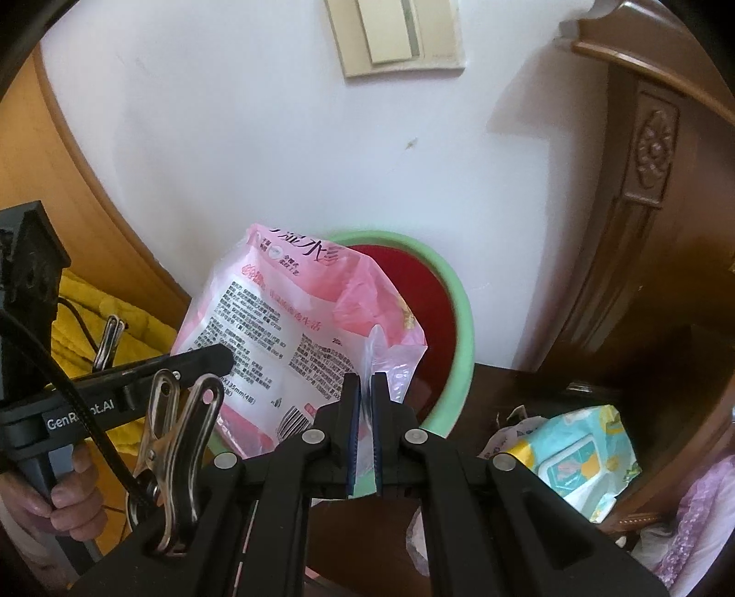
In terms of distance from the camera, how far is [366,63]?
14.0 cm

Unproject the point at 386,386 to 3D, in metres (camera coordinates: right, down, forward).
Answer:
(0.007, 0.029, 0.099)

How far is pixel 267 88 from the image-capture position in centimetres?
17.8

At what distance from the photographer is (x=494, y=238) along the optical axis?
0.755 ft

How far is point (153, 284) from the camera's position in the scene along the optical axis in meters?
0.555

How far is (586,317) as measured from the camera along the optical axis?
0.199 meters

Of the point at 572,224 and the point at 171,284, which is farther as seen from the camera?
the point at 171,284

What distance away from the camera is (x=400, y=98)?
0.532 feet

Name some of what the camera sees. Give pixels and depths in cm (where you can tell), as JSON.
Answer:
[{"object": "teal wipes pack", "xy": [579, 450], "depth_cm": 21.4}, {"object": "headboard", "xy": [652, 183]}]

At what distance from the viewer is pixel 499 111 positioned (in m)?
0.143

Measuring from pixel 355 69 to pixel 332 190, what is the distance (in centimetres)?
12.5

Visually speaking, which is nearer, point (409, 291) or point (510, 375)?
point (409, 291)

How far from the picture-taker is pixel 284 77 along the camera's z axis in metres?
0.166

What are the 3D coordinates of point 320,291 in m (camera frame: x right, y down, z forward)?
(-0.025, -0.007, 0.147)

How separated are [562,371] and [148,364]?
0.390 meters

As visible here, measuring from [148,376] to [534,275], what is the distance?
0.301m

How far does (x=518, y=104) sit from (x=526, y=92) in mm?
11

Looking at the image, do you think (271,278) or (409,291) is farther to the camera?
(409,291)
